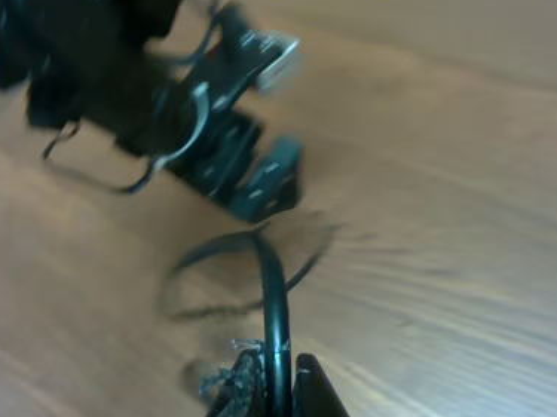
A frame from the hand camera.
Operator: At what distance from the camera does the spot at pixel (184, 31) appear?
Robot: Approximately 71.8 cm
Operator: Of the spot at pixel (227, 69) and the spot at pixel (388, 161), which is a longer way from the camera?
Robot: The spot at pixel (388, 161)
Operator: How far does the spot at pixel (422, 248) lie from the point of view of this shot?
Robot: Approximately 45.3 cm
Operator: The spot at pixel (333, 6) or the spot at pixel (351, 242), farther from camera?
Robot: The spot at pixel (333, 6)
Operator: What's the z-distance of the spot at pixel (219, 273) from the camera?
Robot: Approximately 48.6 cm
